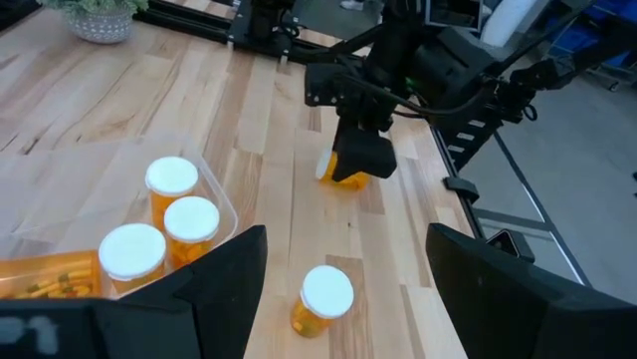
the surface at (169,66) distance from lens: 53 cm
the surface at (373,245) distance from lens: 41 cm
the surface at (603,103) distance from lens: 436 cm
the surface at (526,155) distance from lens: 269 cm
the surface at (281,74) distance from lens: 63 cm
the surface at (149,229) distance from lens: 23 cm
